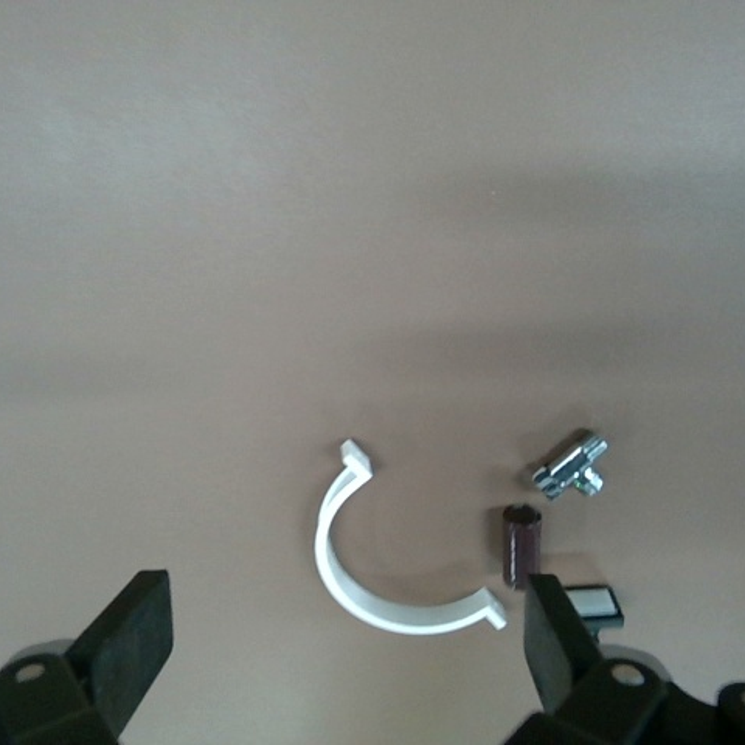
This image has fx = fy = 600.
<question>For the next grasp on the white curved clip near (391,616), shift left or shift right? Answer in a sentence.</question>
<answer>For alignment with the white curved clip near (391,616), the direction of travel is right.</answer>
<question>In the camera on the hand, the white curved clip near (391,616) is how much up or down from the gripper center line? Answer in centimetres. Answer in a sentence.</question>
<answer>The up/down move of the end effector in its own frame that lines it up with the white curved clip near (391,616) is 16 cm down.</answer>
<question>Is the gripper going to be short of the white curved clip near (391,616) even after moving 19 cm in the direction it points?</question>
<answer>Yes</answer>
